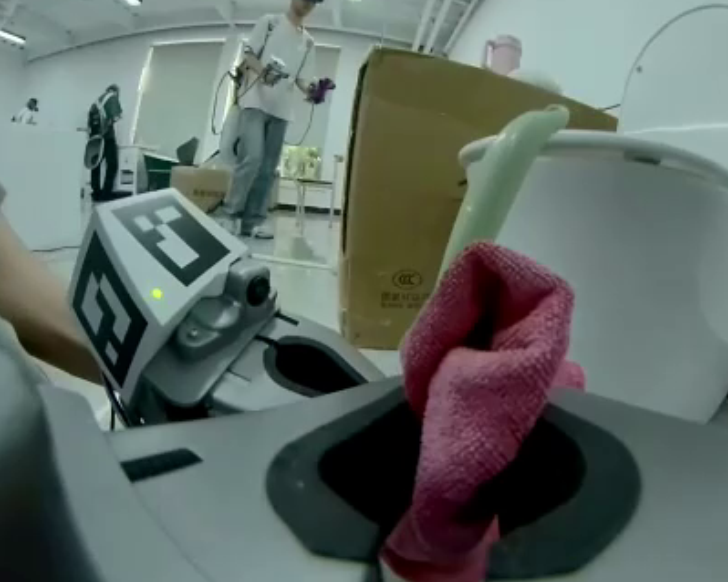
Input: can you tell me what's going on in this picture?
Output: a close-up from a gripper shows a bunched-up pink cloth in front of a white container and a cardboard box, with a marker-covered device to the left and people standing in the bright room behind.
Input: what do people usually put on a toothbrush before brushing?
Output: toothpaste
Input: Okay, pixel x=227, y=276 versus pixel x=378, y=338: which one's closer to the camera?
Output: pixel x=227, y=276
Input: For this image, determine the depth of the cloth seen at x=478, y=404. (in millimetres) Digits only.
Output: 59
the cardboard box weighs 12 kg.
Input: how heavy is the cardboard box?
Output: 12 kg
